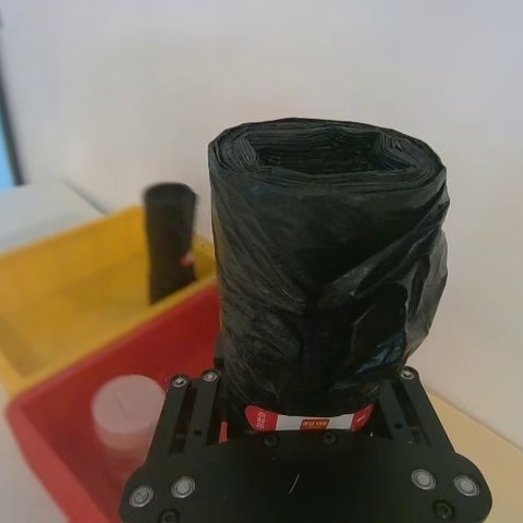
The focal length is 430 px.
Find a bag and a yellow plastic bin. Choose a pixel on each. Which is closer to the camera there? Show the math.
Bag: at (330, 209), depth ≈ 7.7 cm
Yellow plastic bin: at (33, 307), depth ≈ 46.6 cm
Compare the depths: 7.7 < 46.6
Answer: bag
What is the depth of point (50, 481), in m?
0.267
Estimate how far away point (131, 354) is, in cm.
37.6
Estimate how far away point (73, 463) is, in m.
0.341
